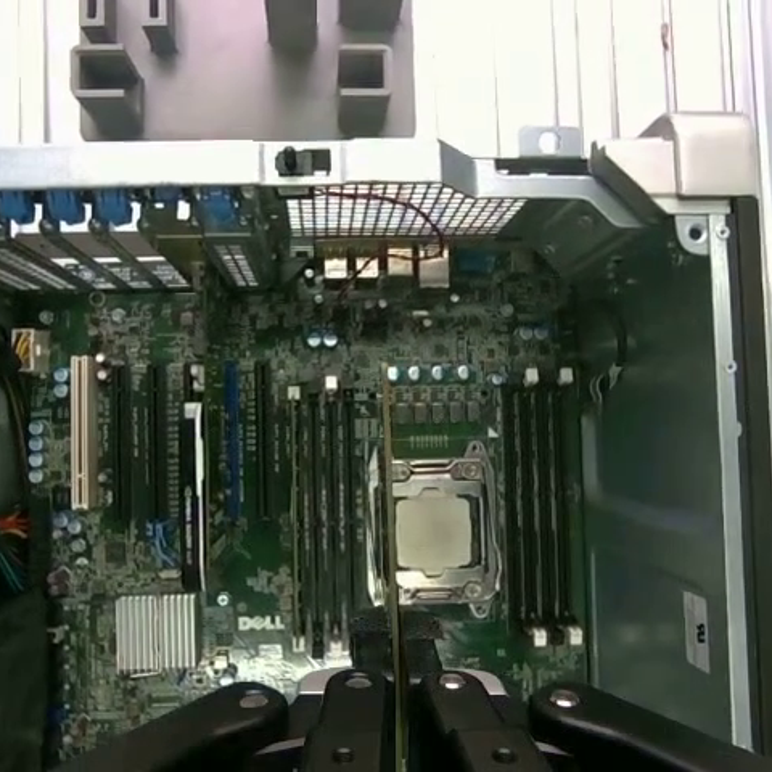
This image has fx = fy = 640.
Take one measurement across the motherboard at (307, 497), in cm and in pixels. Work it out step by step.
Physical span ≈ 30.5 cm
Edge pixels: (52, 522), (578, 472)
Apparent span = √((578 - 52)² + (522 - 472)²) = 528 px
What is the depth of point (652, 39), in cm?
41.3
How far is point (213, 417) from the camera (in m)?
0.311
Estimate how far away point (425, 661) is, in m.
0.134
